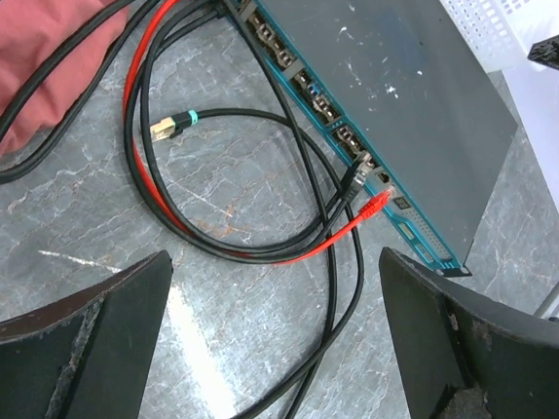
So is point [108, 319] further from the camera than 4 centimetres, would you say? Yep.
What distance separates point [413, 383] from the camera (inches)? It's roughly 4 inches from the lens.
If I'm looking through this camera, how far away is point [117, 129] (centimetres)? Depth: 29 centimetres.
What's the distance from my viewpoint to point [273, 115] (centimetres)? 37 centimetres or so.
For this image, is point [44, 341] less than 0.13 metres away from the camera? Yep.
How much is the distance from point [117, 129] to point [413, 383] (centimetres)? Looks like 27 centimetres.
